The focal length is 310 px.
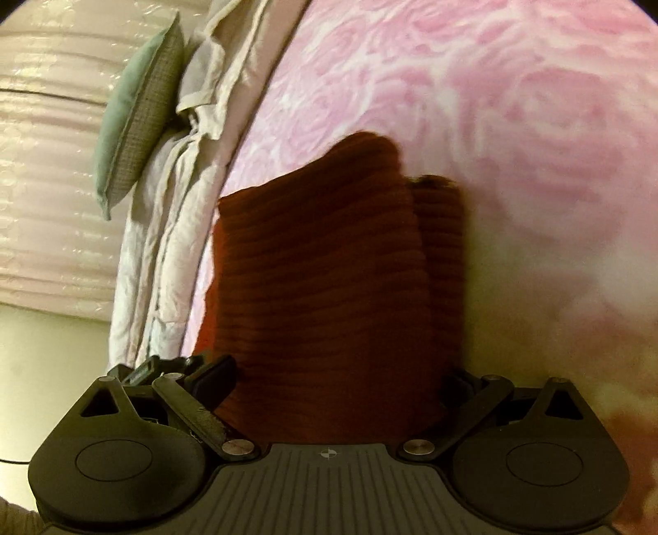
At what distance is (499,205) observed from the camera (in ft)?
0.407

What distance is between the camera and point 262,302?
13.3cm

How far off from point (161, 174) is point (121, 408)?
21.70 inches

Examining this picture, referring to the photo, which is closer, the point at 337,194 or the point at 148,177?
the point at 337,194

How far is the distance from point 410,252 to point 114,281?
206.9 cm

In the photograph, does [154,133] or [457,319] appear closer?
[457,319]

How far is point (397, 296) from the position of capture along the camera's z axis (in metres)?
0.109

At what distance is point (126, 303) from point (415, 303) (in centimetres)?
69.4

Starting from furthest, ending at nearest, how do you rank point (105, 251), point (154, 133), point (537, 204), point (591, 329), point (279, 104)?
point (105, 251) > point (154, 133) > point (279, 104) > point (537, 204) > point (591, 329)

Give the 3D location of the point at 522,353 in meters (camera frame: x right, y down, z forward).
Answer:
(0.079, 0.028, 0.106)

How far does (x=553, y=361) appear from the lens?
9.3 centimetres

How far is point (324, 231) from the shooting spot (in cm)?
11.6

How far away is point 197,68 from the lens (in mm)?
409

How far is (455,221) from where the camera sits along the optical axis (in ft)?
0.426

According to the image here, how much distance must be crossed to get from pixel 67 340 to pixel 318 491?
225.3 centimetres

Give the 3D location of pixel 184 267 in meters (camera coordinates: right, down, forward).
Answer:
(-0.285, -0.035, 0.560)

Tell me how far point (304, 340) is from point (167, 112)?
0.610 meters

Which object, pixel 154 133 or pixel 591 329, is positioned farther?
pixel 154 133

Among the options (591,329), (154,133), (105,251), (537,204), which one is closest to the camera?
(591,329)

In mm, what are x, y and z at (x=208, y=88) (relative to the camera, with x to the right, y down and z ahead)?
(-206, -336, 417)

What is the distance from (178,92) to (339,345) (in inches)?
23.05

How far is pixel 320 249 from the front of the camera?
0.118 metres

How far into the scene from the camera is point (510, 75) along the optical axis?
11.8cm
